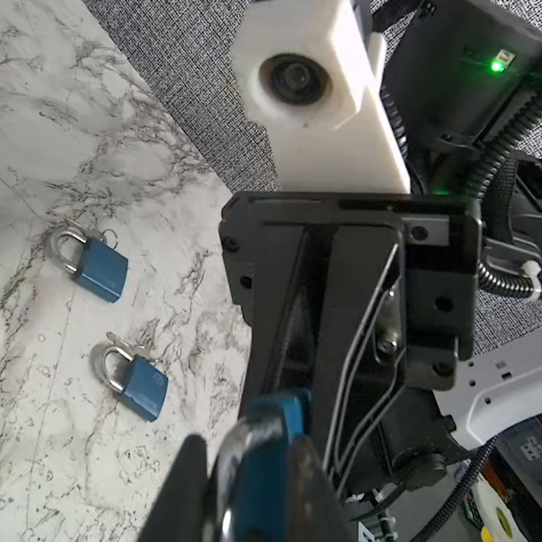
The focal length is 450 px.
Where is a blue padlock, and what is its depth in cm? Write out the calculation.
Pixel: (143, 386)
Opposite edges: (99, 354), (163, 401)
Size in pixels = √((163 - 99)² + (401 - 354)²) = 79 px
Actual size ≈ 6.1 cm
Depth = focal length × actual size / size in pixels = 450 × 6.1 / 79 = 34.7 cm
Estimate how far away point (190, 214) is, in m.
0.564
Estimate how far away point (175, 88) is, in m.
0.722
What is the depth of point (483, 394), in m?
0.407
